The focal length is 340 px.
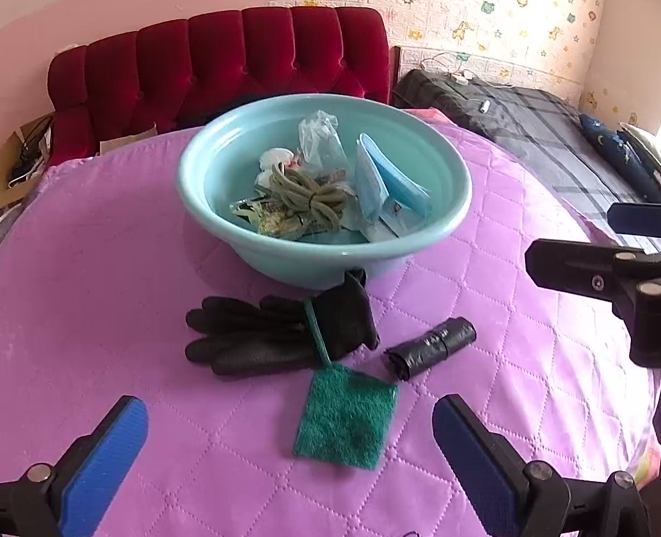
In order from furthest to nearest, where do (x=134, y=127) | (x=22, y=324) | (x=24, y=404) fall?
(x=134, y=127)
(x=22, y=324)
(x=24, y=404)

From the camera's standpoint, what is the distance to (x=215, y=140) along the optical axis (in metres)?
0.33

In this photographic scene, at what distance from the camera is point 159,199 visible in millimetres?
382

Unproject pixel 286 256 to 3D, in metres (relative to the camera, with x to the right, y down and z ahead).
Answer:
(-0.028, -0.008, 0.219)

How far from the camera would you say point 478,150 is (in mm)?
503

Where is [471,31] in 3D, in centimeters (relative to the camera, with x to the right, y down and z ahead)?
(71.2, -114.8, 126.4)

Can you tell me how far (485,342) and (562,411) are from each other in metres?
0.11

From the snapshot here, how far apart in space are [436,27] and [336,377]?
160.7 centimetres

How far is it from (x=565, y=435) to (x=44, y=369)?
488 millimetres

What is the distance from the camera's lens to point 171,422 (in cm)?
22.4

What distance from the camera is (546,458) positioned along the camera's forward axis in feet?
0.72

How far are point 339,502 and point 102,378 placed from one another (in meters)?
0.22

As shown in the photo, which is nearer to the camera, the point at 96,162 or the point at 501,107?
the point at 96,162

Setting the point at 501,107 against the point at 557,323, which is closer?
the point at 557,323

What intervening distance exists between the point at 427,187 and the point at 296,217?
0.466 ft

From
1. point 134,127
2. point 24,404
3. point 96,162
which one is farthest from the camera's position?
point 134,127

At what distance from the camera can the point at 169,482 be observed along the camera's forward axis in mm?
194

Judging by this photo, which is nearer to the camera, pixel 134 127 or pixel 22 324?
pixel 22 324

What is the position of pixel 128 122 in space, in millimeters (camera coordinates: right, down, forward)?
(-665, -519, 948)

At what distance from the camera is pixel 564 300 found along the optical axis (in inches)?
12.70

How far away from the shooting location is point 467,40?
1299 mm

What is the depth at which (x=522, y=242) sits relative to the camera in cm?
37.5

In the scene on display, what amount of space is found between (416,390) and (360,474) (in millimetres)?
83
